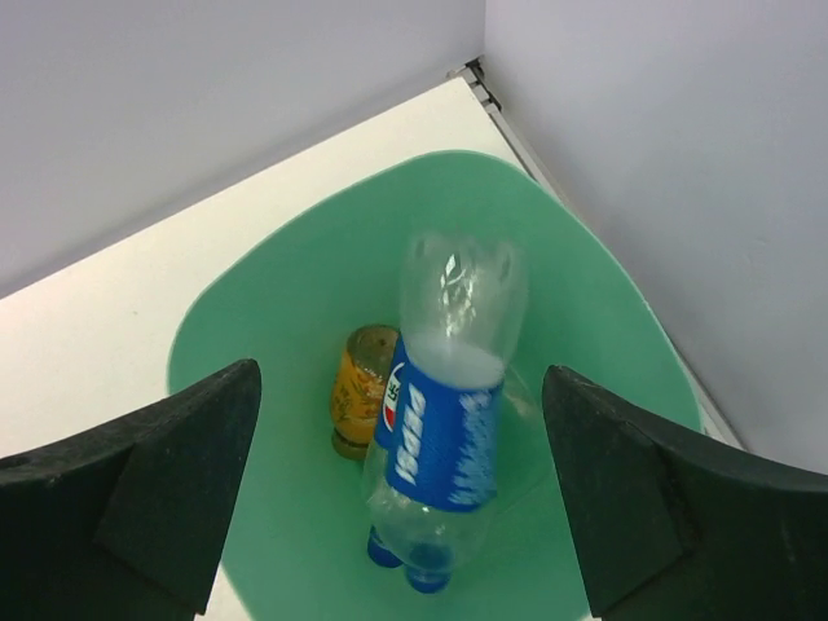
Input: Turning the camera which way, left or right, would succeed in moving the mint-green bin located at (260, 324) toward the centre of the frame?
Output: left
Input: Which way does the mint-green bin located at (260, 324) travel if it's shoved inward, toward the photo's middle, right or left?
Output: right
